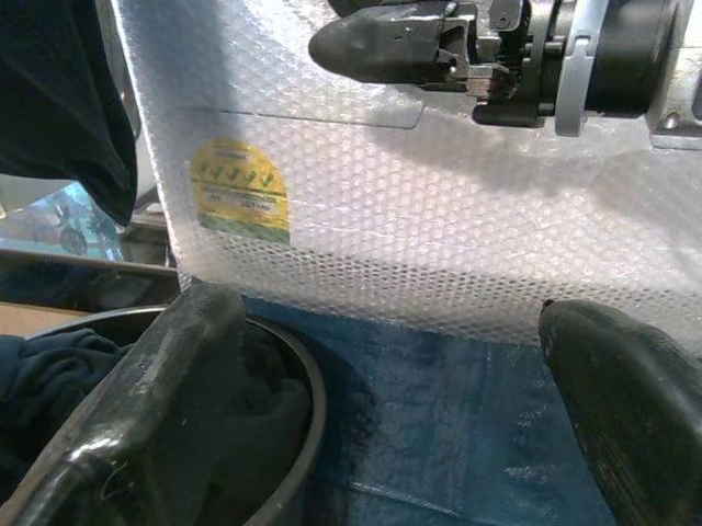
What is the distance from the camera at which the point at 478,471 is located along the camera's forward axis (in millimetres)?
433

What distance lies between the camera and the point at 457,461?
43.3 cm

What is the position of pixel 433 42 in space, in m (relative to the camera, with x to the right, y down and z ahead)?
(0.037, -0.102, 0.203)

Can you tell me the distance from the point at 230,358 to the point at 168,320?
0.015 metres

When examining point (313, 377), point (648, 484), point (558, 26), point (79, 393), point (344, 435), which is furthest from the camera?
point (344, 435)

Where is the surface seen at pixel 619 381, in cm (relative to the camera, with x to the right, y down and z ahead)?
(4.4, 2.0, 7.3)

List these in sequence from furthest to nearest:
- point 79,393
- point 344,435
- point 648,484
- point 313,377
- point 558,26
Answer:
1. point 344,435
2. point 313,377
3. point 79,393
4. point 558,26
5. point 648,484

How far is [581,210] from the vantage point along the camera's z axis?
29.7cm

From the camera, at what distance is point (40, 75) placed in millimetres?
192

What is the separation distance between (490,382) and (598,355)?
0.342 m

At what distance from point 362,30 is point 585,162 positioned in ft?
0.547

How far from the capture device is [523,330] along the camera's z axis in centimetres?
35.7

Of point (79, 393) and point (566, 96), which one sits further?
point (79, 393)

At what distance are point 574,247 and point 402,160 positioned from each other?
0.137 meters

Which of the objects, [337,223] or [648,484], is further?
[337,223]

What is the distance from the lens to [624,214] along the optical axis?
295 mm

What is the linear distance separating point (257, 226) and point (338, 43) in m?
0.174

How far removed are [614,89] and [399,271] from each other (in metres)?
0.202

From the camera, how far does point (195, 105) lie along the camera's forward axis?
321 mm

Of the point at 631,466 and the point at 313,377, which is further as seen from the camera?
the point at 313,377

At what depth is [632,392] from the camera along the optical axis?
6.9 centimetres

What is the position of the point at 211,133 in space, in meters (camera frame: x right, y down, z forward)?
(-0.107, -0.096, 0.329)

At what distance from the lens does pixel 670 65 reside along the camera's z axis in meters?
0.165
